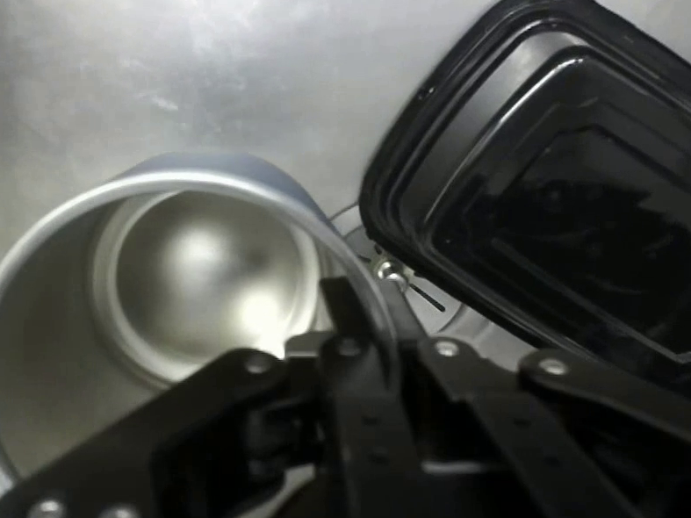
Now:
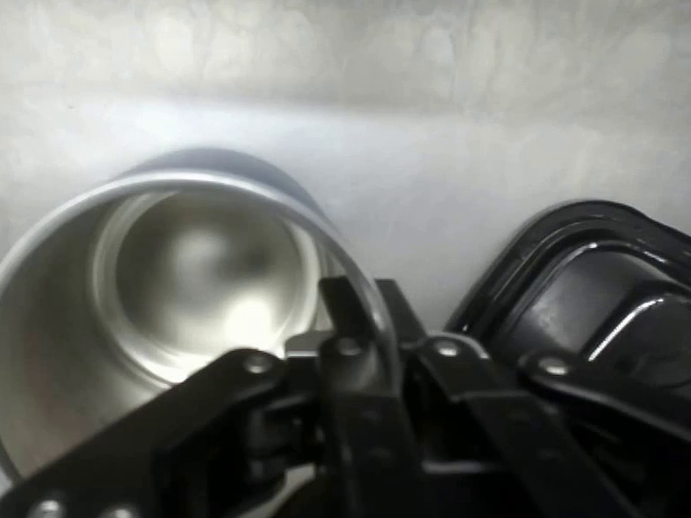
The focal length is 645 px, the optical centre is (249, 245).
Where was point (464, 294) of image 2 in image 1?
[433, 60]
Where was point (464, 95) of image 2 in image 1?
out of view
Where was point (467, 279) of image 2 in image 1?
[437, 48]
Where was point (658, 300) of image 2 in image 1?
[574, 61]
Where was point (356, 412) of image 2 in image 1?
on the gripper
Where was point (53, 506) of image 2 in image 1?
on the gripper
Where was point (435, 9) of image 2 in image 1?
out of view
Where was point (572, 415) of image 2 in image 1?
on the gripper
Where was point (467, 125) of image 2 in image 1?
out of view
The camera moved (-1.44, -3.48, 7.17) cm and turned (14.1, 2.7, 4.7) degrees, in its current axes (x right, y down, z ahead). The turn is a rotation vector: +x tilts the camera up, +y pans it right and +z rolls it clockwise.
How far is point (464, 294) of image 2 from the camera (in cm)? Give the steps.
Match in image 1: (433, 60)
Lens distortion: small
With the camera's turn undone = (433, 60) rotated by (-14.1, -2.7, -4.7) degrees = (385, 212)
Parallax in y = 212 - 294 = -82 px
Pixels from centre = 212 - 245 = -33 px
Depth = (focal length * move down - pixels from centre * move ahead) / parallax = (645 * (-3.48) - (-33) * 7.17) / (-82) = (-2244.6 - (-236.61)) / (-82) = -2007.99 / (-82) = 24.5 cm
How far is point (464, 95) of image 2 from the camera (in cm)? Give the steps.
Match in image 1: out of view, so can't triangulate
Estimated depth ~ 23.1 cm
